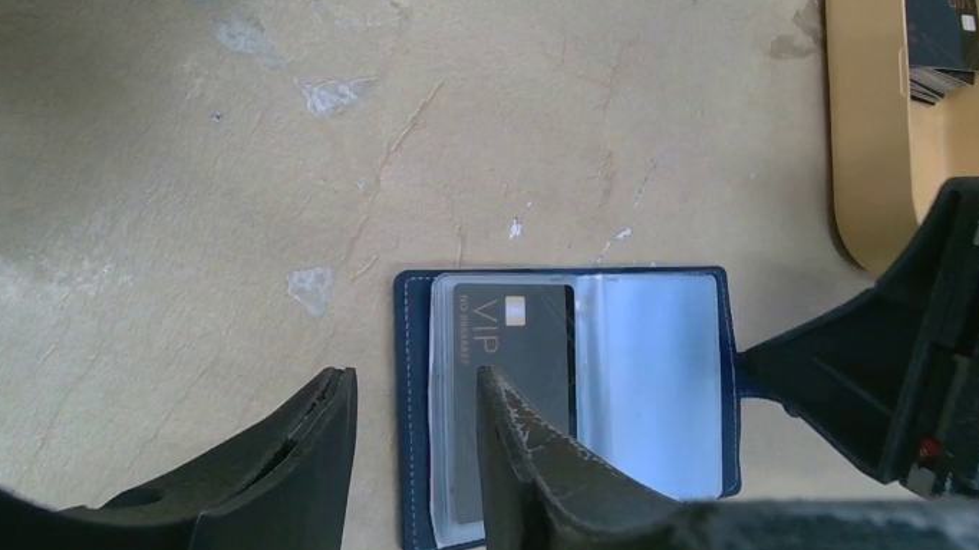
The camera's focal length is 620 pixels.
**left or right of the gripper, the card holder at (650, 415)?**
That's right.

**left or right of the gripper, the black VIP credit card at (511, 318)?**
That's right.

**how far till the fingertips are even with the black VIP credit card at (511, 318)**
About 6.6 centimeters, forward only.

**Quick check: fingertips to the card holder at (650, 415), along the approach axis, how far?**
4.8 centimeters forward.

